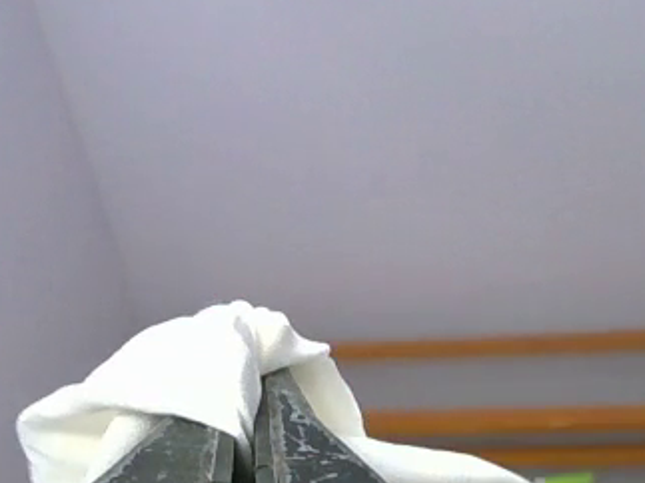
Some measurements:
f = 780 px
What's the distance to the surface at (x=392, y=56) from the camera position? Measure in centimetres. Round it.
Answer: 56 centimetres.
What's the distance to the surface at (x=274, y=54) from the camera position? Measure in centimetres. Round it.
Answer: 56 centimetres.
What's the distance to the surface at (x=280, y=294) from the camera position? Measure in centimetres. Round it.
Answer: 67 centimetres.
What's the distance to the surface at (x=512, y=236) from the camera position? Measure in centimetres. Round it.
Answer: 62 centimetres.
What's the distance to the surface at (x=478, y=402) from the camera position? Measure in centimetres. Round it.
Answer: 70 centimetres.
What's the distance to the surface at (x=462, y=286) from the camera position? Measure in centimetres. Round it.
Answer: 65 centimetres.
